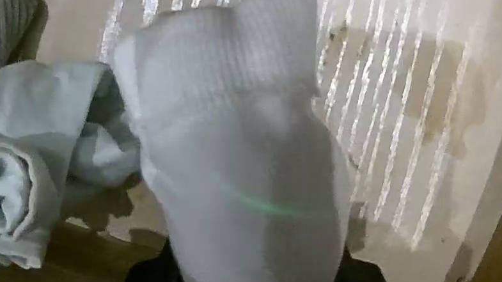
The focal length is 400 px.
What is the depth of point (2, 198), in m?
0.092
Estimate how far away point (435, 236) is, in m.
0.138
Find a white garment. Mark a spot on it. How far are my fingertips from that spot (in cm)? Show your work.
Where the fingertips would meet: pixel (258, 231), depth ~ 12.9 cm
White garment: pixel (248, 176), depth ~ 8.3 cm
Ahead = object depth - fingertip depth = 8.3 - 12.9 = -4.6 cm
Right of the fingertips ~ -0.3 cm
Down from the fingertips ~ -2.5 cm
Straight-line distance = sqrt(ahead**2 + right**2 + down**2) = sqrt((-4.6)**2 + (-0.3)**2 + (-2.5)**2) = 5.2 cm
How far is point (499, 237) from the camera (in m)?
0.132
